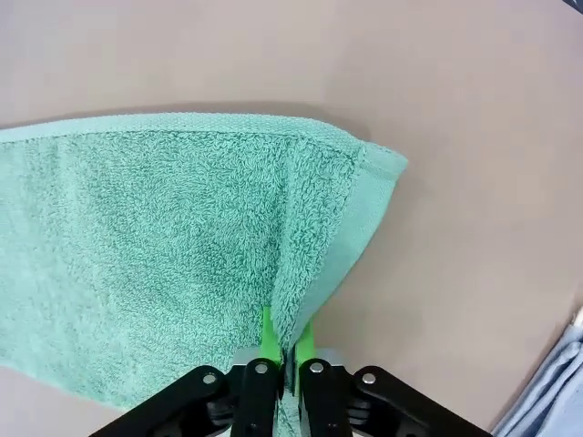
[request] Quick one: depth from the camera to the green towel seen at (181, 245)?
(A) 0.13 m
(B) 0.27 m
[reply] (A)
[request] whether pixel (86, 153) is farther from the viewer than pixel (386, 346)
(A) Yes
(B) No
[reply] (B)
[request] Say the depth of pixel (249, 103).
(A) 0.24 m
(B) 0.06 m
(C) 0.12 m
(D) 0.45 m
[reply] (C)
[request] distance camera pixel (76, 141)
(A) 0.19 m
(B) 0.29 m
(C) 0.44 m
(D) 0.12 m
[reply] (D)
